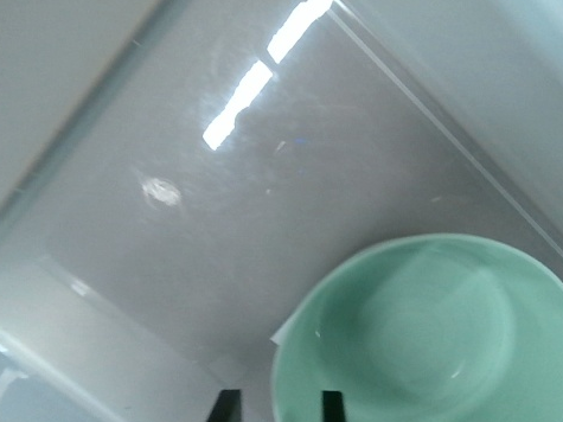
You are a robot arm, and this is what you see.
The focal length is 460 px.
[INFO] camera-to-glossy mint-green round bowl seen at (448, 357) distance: 21 centimeters
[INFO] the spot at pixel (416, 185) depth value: 19 centimeters
